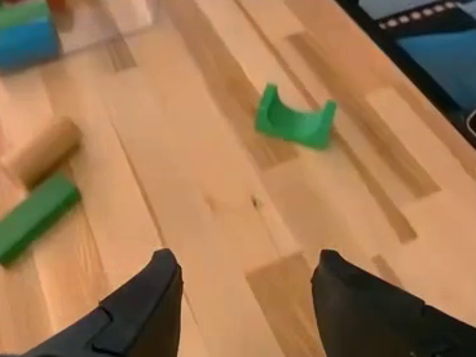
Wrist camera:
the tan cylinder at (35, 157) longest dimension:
6 cm
